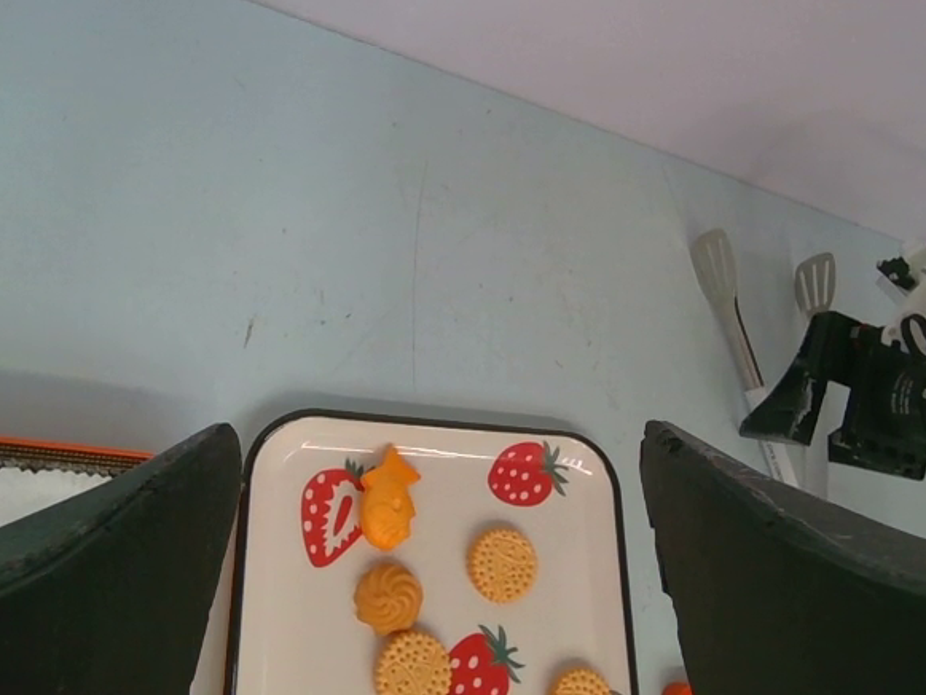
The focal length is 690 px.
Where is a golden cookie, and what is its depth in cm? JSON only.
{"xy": [411, 676], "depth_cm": 40.0}
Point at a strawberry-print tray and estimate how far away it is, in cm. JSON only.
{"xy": [515, 477], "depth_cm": 48.1}
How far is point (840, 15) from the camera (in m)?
0.501
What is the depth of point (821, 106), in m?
0.590
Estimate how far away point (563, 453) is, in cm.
49.7
